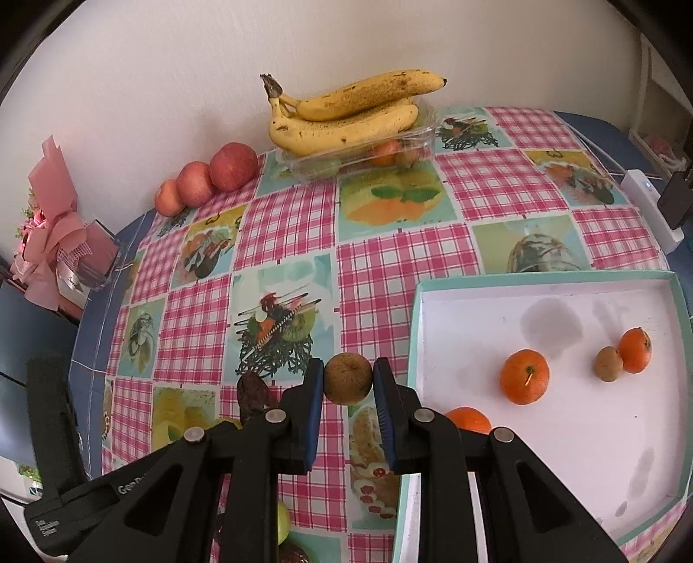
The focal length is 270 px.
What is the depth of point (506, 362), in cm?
15.2
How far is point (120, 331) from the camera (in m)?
0.328
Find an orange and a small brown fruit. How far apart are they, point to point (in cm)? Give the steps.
Orange: pixel (525, 370), depth ~ 13.5 cm
Small brown fruit: pixel (347, 372), depth ~ 12.3 cm
Gap across the image ~ 11.3 cm
Depth gap = 13.5 - 12.3 = 1.2 cm
Total distance = sqrt(gap across the image**2 + depth gap**2) = sqrt(11.3**2 + 1.2**2) = 11.4 cm
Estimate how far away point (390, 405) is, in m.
0.084
